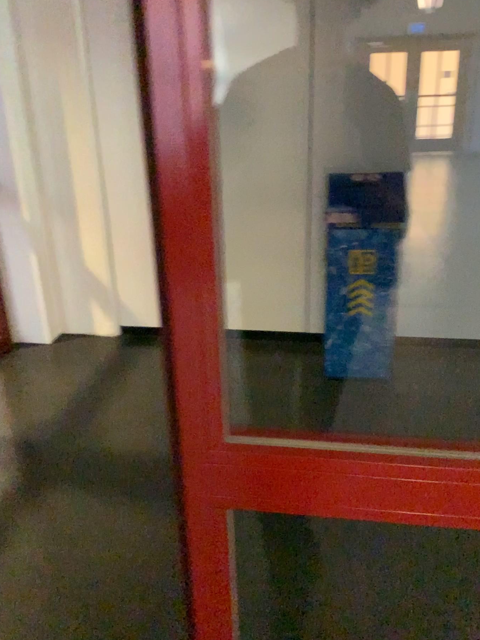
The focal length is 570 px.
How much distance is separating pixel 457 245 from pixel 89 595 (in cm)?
257

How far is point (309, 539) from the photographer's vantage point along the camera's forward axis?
2.05m

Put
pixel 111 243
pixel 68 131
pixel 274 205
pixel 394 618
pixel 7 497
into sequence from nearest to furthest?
pixel 274 205, pixel 394 618, pixel 7 497, pixel 68 131, pixel 111 243

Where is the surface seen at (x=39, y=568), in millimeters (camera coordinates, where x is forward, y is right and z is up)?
(1960, -691, -856)

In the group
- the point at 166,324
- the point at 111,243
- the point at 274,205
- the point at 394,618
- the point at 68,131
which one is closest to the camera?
the point at 166,324

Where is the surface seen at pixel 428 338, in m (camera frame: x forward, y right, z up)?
(3.45, 1.14, -0.11)

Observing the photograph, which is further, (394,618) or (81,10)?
(81,10)

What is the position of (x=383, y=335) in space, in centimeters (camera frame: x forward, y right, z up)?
(299, 76, -8)

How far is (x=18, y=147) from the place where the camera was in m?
3.26

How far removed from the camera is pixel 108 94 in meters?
3.20

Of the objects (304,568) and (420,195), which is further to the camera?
(420,195)

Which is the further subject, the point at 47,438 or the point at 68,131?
the point at 68,131

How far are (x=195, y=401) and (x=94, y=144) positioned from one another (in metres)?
2.96

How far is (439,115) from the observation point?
117 inches

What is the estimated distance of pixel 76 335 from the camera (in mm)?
3809

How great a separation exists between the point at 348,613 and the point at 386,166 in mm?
1340

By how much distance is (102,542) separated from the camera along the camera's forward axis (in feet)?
6.76

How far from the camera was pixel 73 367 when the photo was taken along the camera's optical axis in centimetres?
337

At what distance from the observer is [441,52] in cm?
287

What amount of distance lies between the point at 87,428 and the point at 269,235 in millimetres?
1642

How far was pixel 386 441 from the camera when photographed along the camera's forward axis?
2.38 feet

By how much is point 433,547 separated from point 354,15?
2.44 meters

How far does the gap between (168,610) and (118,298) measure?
88.3 inches
